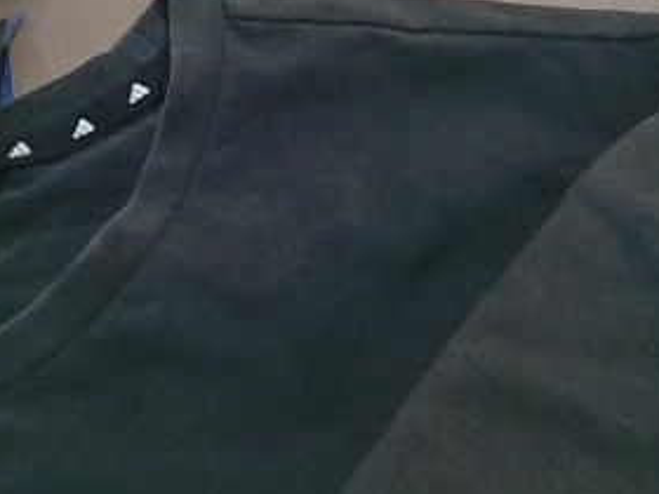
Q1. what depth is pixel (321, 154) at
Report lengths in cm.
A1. 29.2 cm.

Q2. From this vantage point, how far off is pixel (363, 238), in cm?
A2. 28.1 cm.

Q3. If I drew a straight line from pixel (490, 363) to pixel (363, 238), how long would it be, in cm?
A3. 4.4 cm.

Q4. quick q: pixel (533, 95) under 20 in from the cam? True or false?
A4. True.

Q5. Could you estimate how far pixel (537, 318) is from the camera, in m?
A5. 0.267 m.

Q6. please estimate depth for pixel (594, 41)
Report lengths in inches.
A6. 11.7 in.

